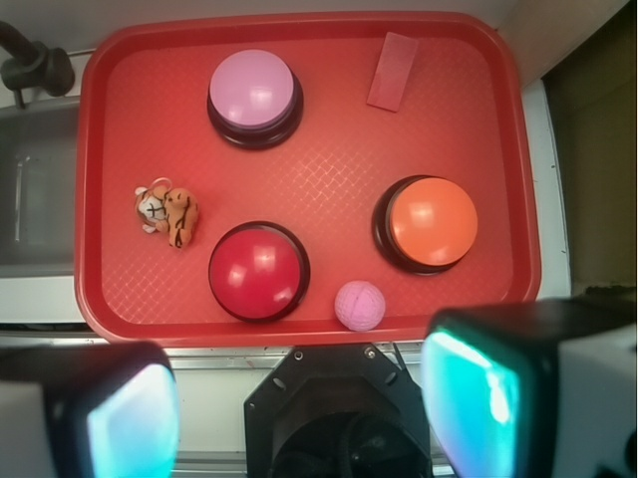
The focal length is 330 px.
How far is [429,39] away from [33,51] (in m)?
0.382

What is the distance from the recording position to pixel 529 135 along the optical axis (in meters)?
0.306

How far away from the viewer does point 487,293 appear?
29.0 centimetres

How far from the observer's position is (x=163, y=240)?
296mm

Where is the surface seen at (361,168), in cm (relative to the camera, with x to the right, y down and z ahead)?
(5.3, -6.9, 30.0)

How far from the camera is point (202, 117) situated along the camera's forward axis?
30.6 centimetres

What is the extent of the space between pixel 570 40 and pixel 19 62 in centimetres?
48.4

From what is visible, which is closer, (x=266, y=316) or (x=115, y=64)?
(x=266, y=316)

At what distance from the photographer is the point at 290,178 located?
0.300 m

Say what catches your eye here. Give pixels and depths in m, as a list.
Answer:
- red button (257, 270): 0.255 m
- whole red tray (109, 149): 0.304 m
- small plush tiger (170, 213): 0.269 m
- orange button (432, 221): 0.261 m
- pink dimpled ball (360, 304): 0.264 m
- red wedge (394, 69): 0.302 m

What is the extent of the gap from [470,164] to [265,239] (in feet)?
0.663

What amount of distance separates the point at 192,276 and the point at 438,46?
12.72 inches

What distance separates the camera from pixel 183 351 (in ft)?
0.946

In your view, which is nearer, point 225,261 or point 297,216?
point 225,261

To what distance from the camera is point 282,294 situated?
10.26 inches

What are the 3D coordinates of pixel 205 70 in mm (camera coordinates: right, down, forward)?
(-94, -168, 310)

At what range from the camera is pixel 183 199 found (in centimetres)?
26.1
